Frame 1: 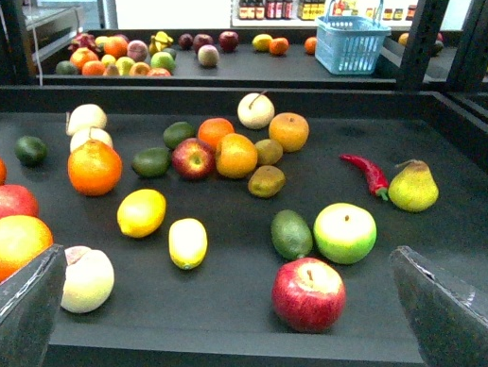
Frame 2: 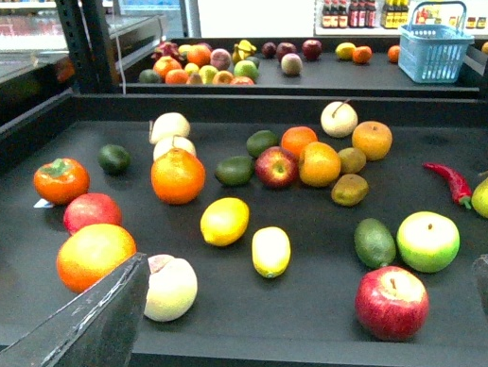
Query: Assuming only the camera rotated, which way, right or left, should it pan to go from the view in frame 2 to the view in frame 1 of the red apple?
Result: right
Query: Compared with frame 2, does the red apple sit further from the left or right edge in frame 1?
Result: right
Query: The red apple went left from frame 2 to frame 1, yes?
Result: yes
